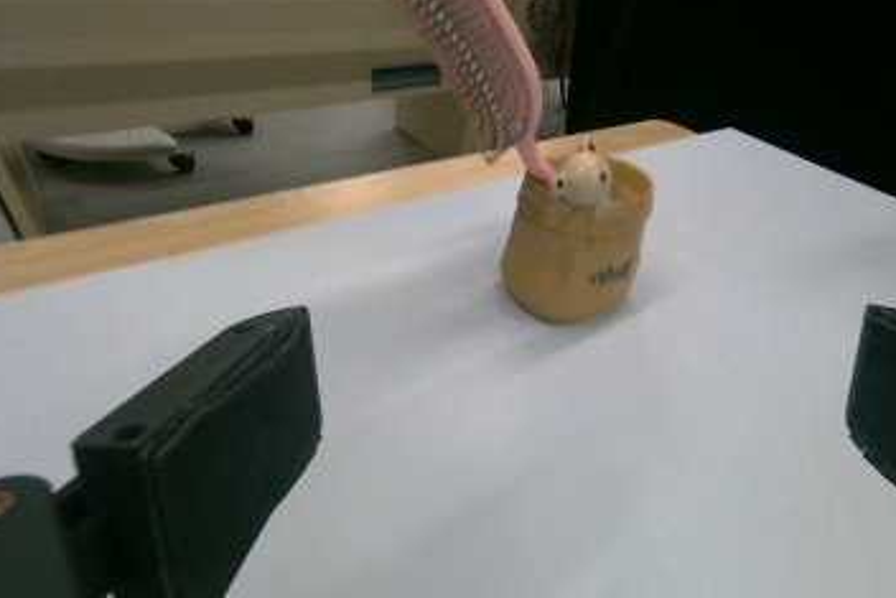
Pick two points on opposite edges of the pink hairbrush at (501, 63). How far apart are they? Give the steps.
True span ~ 3.8 cm
Edges: (456, 92), (527, 48)
Span in the image = sqrt((527 - 456)**2 + (92 - 48)**2) = 84 px
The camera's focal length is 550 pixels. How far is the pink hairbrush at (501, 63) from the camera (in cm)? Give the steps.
Depth = focal length * true span / span in the image = 550 * 3.8 / 84 = 24.9 cm
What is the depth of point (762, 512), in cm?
23.9
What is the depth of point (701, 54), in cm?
135.0
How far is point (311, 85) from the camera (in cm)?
137.7
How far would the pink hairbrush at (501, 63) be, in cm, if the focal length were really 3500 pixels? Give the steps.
Depth = focal length * true span / span in the image = 3500 * 3.8 / 84 = 158.3 cm
